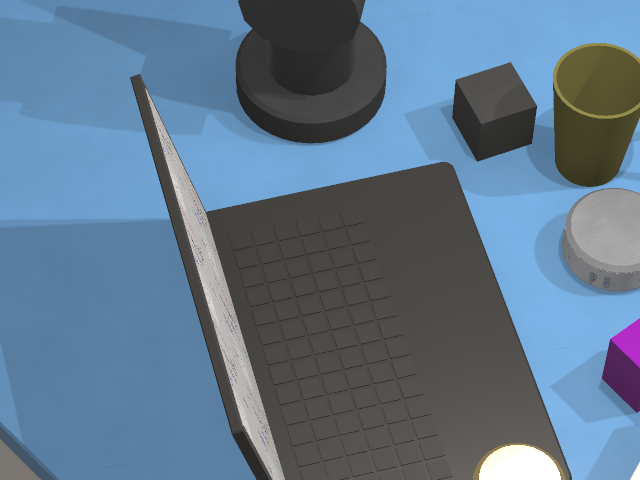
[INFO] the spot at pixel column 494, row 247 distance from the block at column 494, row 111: 0.11 m
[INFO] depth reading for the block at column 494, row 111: 1.86 m
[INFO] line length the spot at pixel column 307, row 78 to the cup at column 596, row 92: 0.24 m
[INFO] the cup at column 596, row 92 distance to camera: 1.87 m
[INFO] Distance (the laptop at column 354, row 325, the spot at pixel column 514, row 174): 0.21 m
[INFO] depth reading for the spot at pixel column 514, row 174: 1.88 m
